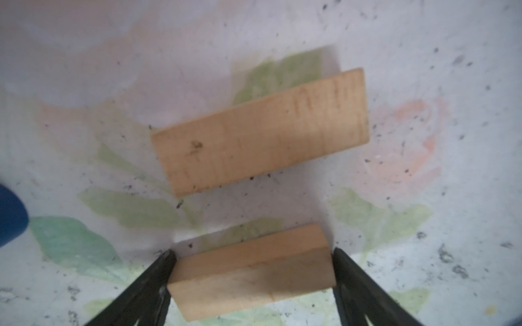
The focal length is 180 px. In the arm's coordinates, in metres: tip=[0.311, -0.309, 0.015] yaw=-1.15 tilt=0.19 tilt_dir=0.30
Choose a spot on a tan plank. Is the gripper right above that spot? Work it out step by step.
Tan plank: pixel (251, 271)
Spot straight below the gripper: (252, 262)
Gap right in the image: about -0.001 m
Gap up in the image: about 0.008 m (measured parallel to the ground, though from here the point appears below the landing spot)
Image right, in the arm's axes = (cos(yaw), sin(yaw)) = (cos(-1.15), sin(-1.15)) = (0.408, -0.913)
Image up, in the arm's axes = (-sin(yaw), cos(yaw)) = (0.913, 0.408)
Move = gap right * image right + gap up * image up = -0.001 * (0.408, -0.913) + 0.008 * (0.913, 0.408) = (0.007, 0.004) m
Target = tip + move = (0.311, -0.309) + (0.007, 0.004) = (0.318, -0.305) m
Distance to move = sqrt(0.007^2 + 0.004^2) = 0.008 m
Lined up (within 0.02 m)? 0.008 < 0.02, so yes
